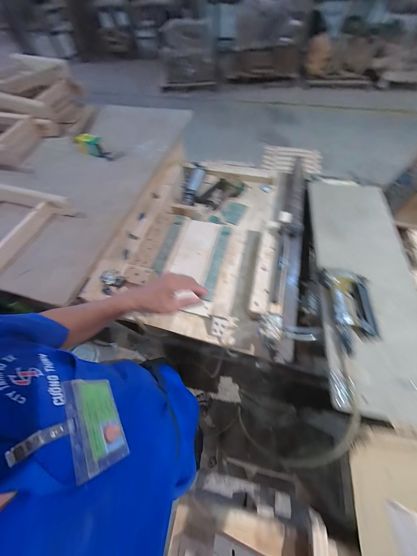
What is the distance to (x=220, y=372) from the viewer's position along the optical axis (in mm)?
1313

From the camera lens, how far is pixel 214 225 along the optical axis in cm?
86.2

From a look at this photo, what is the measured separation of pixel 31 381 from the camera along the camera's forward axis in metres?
0.212

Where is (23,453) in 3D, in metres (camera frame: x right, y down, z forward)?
(-0.155, 0.147, 0.157)

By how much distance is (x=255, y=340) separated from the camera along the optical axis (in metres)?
0.624

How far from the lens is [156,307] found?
389mm

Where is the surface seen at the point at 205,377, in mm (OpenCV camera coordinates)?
(-21, 697, 1310)

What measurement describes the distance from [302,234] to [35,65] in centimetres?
229.5

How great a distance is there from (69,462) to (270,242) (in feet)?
2.409

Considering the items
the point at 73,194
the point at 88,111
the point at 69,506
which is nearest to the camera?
the point at 69,506

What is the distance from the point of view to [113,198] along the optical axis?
2.682ft

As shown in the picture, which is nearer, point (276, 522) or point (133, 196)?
point (276, 522)

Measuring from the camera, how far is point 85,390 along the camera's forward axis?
0.244 metres

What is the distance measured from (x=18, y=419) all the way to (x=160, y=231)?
723 millimetres

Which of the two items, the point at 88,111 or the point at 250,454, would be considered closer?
the point at 250,454

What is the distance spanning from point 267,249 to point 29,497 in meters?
0.733

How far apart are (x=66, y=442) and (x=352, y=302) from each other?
2.179 feet

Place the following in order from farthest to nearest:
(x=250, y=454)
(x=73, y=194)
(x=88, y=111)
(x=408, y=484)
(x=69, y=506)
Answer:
(x=88, y=111), (x=250, y=454), (x=73, y=194), (x=408, y=484), (x=69, y=506)

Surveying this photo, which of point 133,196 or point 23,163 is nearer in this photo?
point 133,196

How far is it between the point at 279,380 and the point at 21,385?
4.078ft

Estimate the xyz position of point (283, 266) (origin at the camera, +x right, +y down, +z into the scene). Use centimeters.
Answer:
(26.4, -4.0, 66.3)

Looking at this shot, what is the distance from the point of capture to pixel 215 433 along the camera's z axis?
3.757 ft

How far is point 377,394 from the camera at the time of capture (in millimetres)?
450
